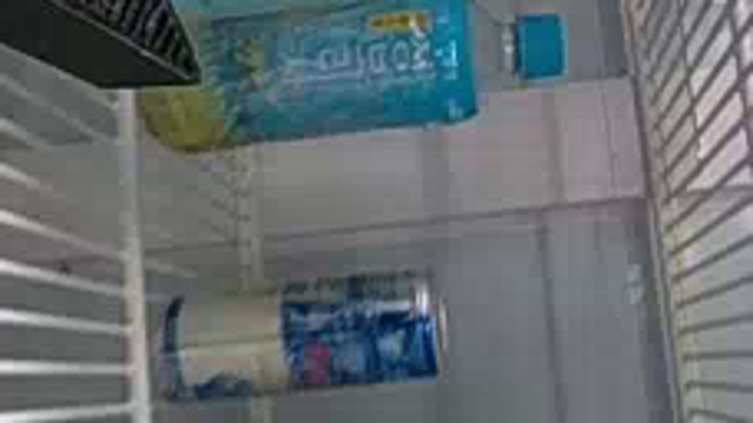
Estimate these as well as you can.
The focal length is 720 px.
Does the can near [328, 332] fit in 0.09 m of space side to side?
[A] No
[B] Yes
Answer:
B
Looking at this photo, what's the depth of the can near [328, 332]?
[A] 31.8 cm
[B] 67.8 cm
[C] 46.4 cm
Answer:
A
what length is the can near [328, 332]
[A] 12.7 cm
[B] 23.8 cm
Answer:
A
